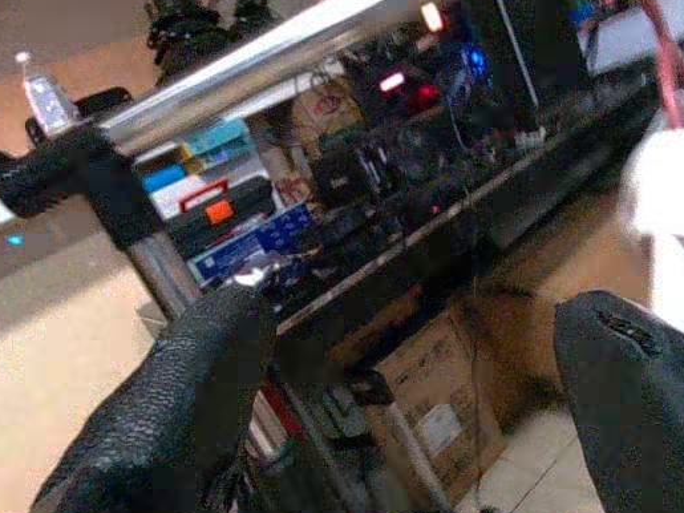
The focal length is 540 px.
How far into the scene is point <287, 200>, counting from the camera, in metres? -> roughly 1.370 m
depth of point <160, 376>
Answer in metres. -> roughly 0.068 m
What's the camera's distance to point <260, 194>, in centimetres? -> roughly 116.5 cm
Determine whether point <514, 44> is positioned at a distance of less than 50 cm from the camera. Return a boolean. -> false
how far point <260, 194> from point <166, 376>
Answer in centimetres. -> roughly 111.7 cm
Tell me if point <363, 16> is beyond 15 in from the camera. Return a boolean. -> false
